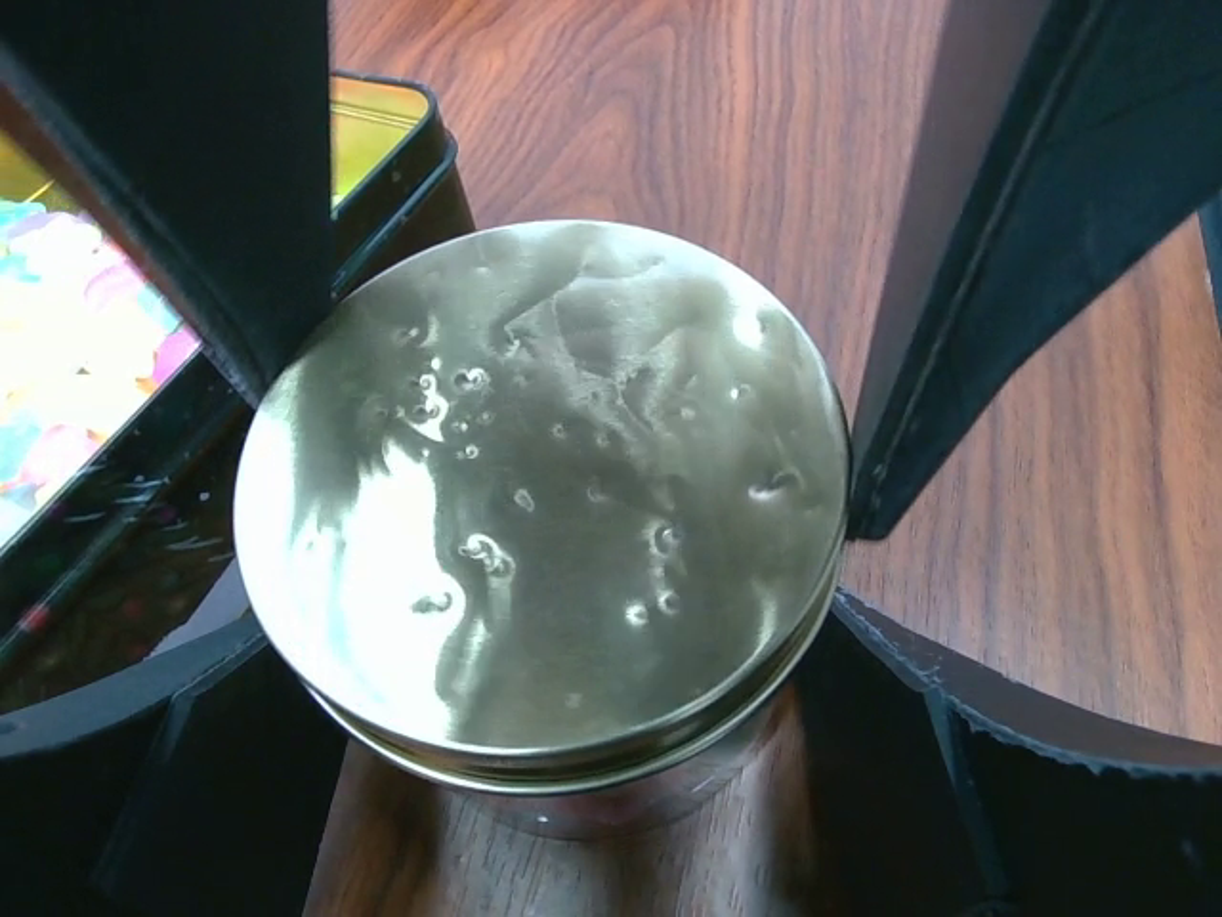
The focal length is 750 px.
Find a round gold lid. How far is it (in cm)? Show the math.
Pixel: (545, 476)
Opposite edges: (237, 495), (844, 495)
Apparent size = 844 - 237 = 607 px
Actual size ≈ 7.8 cm
Depth = focal length × actual size / apparent size = 750 × 7.8 / 607 = 9.6 cm
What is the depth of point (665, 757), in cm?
8.7
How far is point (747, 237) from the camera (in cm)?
21.4
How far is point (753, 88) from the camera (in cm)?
25.4
